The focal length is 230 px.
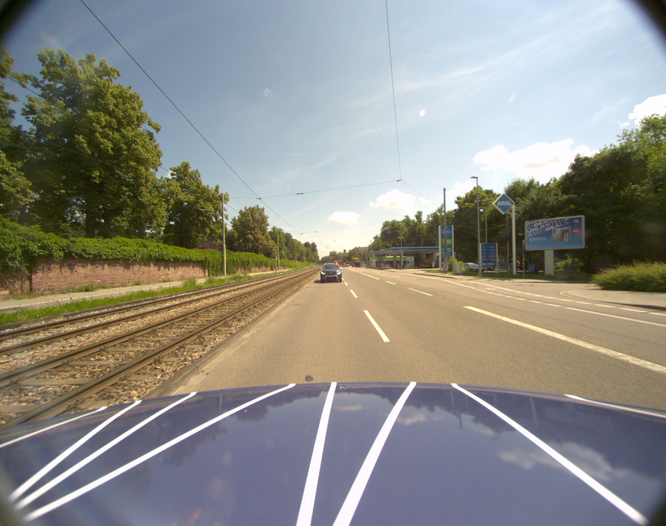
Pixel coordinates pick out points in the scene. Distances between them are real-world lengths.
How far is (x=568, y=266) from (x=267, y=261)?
51.1 metres

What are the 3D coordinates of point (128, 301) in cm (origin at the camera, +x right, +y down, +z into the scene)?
(-879, 153, 998)

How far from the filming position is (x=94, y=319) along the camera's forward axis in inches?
293

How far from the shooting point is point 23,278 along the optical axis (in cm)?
1060

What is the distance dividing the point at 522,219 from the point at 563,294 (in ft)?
44.4

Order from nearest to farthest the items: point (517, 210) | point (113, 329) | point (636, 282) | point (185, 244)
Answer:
point (113, 329) → point (636, 282) → point (517, 210) → point (185, 244)

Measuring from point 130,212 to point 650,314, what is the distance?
3220 cm

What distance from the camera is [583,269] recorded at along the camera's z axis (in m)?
30.6

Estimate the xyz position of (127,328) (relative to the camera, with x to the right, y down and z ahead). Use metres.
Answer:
(-5.91, 1.80, 6.68)

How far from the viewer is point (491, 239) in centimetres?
2713

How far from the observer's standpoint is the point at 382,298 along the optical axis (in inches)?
419

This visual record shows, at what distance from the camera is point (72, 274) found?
41.3ft

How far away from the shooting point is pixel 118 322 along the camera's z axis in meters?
7.66

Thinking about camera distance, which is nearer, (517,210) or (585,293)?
(585,293)

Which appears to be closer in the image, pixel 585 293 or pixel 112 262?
pixel 585 293

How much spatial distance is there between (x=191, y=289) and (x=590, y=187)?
109 ft

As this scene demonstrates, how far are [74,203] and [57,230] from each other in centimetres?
448

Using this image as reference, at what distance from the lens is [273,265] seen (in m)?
54.9

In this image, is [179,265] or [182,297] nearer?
[182,297]

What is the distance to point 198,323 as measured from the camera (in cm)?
730

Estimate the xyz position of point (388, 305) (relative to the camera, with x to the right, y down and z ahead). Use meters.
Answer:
(2.08, 1.53, 8.92)

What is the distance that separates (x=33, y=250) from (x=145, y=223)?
12108 millimetres

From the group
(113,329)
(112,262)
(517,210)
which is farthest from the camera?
(517,210)
